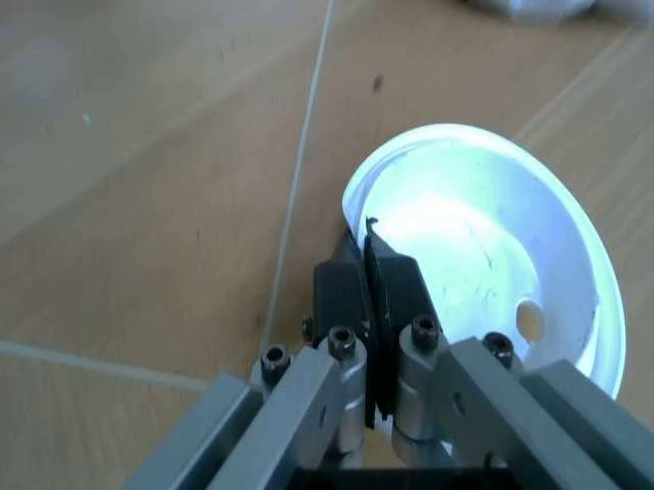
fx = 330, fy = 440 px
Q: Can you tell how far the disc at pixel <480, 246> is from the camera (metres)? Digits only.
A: 0.16
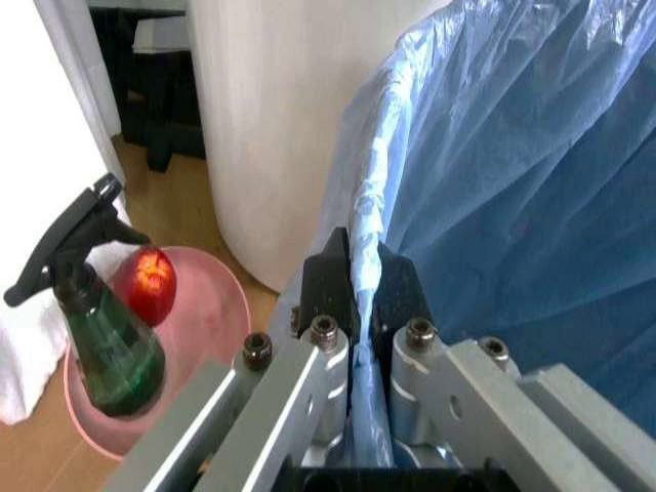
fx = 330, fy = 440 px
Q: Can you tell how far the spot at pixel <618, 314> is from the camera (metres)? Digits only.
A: 0.21
